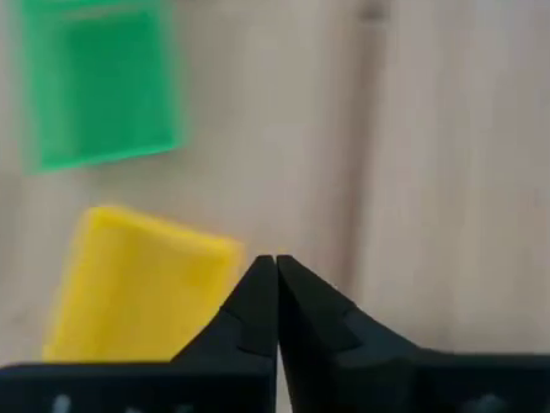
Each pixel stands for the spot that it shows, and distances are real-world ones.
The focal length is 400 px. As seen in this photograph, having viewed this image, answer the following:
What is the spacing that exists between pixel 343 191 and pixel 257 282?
0.278 meters

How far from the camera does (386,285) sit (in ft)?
1.023

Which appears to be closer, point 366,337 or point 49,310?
point 366,337

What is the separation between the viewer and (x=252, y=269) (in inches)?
3.72

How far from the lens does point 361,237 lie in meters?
0.354

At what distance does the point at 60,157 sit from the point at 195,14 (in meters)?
0.176

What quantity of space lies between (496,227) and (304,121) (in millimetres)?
175

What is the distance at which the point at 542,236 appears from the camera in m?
0.325

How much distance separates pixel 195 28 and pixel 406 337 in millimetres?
314

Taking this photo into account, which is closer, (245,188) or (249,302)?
(249,302)

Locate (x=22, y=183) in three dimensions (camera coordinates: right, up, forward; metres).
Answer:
(-0.225, 0.021, 0.330)

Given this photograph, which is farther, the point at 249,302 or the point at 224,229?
the point at 224,229

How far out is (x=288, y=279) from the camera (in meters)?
0.088

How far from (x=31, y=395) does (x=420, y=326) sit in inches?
12.48

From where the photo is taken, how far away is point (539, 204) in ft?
1.075

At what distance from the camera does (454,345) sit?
0.311 m

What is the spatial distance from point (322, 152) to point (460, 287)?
0.154m

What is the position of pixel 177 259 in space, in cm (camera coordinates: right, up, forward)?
(-8.5, -4.6, 33.5)

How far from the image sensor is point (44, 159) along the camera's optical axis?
33.0cm

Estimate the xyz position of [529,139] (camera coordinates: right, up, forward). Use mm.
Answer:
(200, 52, 332)

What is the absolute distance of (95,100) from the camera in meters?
0.340
